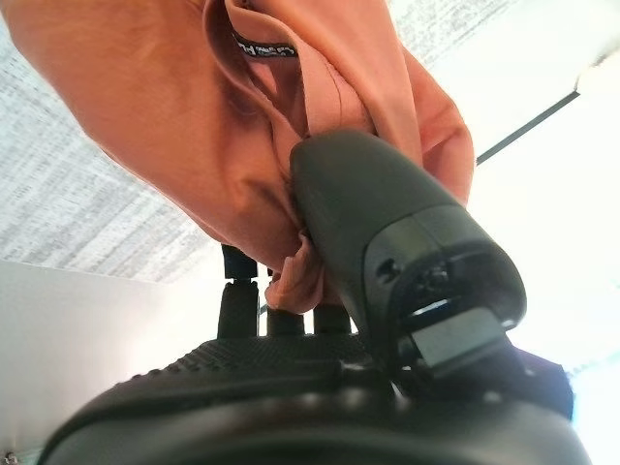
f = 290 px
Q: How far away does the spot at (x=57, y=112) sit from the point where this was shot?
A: 28.1 inches
